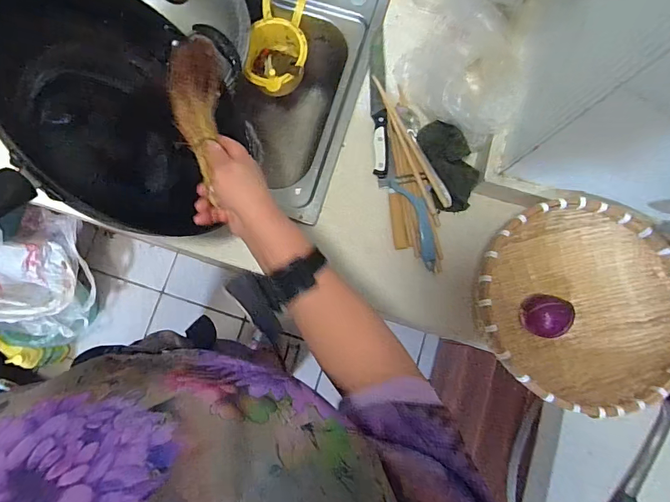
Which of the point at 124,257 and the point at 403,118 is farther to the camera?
the point at 124,257

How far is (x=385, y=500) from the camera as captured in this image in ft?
0.767

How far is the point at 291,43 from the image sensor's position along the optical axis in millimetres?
748

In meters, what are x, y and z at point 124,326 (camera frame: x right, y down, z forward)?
(-0.729, 0.259, 1.313)

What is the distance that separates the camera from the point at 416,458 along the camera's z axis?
294 millimetres

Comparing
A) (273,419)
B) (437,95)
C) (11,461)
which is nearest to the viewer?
(11,461)

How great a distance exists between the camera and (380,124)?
0.626 metres

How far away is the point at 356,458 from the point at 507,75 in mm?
611

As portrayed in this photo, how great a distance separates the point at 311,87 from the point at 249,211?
1.818ft

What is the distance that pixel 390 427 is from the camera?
12.72 inches

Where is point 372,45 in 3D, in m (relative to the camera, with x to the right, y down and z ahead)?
(0.059, -0.339, 0.662)

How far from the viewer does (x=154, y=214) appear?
0.560 meters

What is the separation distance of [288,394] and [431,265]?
36.5 cm

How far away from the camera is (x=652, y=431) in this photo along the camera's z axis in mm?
585

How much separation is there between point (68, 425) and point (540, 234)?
1.999 feet

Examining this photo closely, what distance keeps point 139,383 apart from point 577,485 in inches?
23.32

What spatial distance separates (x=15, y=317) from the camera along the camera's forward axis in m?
0.969

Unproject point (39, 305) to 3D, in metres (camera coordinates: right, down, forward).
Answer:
(-0.796, 0.146, 1.000)

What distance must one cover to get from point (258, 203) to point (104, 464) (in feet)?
0.802

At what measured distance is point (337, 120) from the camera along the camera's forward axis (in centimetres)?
63.7

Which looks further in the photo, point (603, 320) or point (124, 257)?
point (124, 257)

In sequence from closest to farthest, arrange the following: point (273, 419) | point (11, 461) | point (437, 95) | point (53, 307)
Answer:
point (11, 461), point (273, 419), point (437, 95), point (53, 307)

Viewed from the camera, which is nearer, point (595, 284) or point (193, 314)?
point (595, 284)
